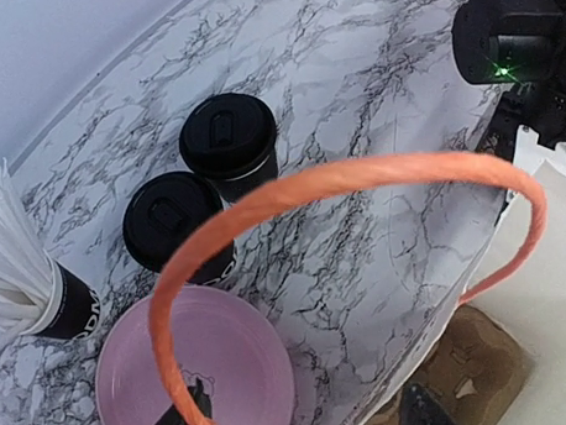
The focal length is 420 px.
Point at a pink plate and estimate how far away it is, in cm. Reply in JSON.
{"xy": [228, 346], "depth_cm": 37.8}
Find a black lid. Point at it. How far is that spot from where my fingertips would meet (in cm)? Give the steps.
Where the fingertips would meet: at (304, 405), depth: about 9.3 cm
Black lid: at (228, 136), depth: about 35.1 cm
Ahead = object depth - fingertip depth = 35.1 - 9.3 = 25.8 cm
Right of the fingertips: about -6.3 cm
Down from the fingertips: about -9.8 cm
Total distance = sqrt(ahead^2 + right^2 + down^2) = sqrt(25.8^2 + (-6.3)^2 + (-9.8)^2) = 28.3 cm
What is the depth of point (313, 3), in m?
0.60
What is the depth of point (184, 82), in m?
0.55
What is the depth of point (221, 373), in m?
0.37
